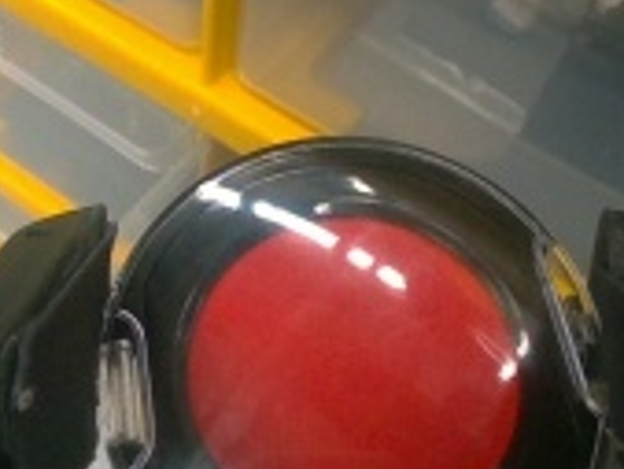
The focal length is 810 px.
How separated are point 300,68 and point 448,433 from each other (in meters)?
0.092

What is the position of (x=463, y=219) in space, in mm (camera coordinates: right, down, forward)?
(16, -2, 87)

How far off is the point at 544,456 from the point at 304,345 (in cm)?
2.5

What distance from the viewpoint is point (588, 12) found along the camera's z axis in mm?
115

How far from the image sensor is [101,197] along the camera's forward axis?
23.4 cm

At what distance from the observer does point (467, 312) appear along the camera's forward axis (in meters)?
0.082

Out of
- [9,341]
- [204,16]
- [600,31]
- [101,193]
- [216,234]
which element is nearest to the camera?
[9,341]

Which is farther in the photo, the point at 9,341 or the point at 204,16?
the point at 204,16

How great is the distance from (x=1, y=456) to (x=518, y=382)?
48mm

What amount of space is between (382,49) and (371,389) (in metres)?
0.078

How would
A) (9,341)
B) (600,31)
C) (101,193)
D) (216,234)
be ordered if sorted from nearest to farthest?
(9,341) → (216,234) → (600,31) → (101,193)

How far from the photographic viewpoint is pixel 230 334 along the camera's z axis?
0.265 feet

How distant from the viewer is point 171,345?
0.081 metres

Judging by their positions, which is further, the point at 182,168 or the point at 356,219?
the point at 182,168

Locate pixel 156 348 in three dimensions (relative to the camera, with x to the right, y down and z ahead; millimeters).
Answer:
(-16, 12, 81)

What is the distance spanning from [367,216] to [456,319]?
15mm

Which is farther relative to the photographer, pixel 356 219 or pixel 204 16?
pixel 204 16

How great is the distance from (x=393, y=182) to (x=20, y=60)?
0.132m

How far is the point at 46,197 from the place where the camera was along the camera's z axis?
255 mm

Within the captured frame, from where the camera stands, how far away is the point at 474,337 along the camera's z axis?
0.081 meters

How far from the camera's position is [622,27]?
11.5 cm

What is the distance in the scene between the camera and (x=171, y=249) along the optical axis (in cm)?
8.5

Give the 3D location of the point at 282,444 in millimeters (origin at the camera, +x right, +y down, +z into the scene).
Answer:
(-3, 20, 75)
